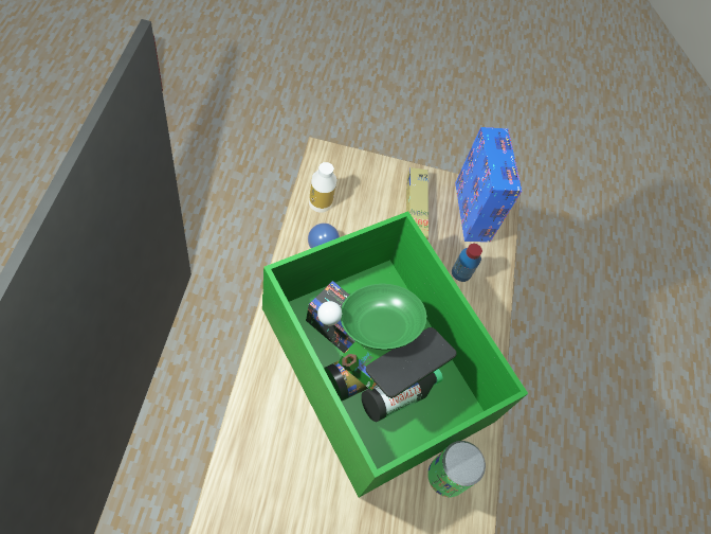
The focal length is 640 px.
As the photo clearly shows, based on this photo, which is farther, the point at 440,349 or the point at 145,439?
the point at 145,439

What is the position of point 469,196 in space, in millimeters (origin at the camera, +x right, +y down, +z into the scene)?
(247, -153, 1394)

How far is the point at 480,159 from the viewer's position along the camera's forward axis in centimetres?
132.6

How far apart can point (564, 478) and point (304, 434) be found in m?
1.253

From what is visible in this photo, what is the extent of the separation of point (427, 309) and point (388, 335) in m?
0.164

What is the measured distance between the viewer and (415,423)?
1198 mm

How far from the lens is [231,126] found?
258.6 centimetres

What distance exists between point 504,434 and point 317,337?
1112mm

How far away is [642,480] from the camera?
2.110m

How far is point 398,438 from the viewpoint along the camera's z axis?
1.180 metres

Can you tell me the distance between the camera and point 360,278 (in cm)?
133.3

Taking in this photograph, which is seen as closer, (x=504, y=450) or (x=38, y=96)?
(x=504, y=450)

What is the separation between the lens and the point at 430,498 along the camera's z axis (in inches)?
44.81

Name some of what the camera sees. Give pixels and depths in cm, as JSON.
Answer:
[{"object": "bottle", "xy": [389, 407], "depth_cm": 114.1}, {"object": "phone", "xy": [411, 362], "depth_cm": 111.7}, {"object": "box", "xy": [418, 197], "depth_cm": 141.1}, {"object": "bowl", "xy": [383, 316], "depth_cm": 118.4}]

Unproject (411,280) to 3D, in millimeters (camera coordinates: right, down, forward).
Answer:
(113, 27, 1308)

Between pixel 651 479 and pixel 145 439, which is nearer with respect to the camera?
pixel 145 439

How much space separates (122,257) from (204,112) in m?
1.269

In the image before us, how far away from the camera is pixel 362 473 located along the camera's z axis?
103.3cm
